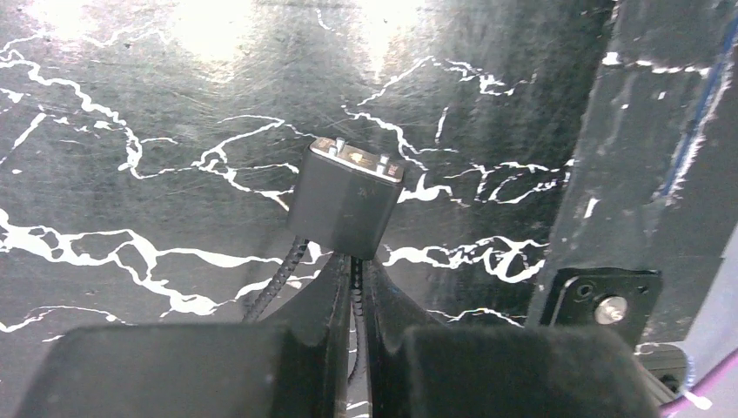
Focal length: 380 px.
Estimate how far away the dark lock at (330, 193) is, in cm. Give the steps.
Real size ≈ 3.2 cm
Opposite edges: (298, 180), (390, 217)
Size in pixels = √((390 - 298)² + (217 - 180)²) = 99 px
Distance = focal length · real size / size in pixels = 380 · 3.2 / 99 = 12.3 cm
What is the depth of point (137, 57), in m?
0.140
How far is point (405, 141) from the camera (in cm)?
16.9
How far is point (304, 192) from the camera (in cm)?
12.3
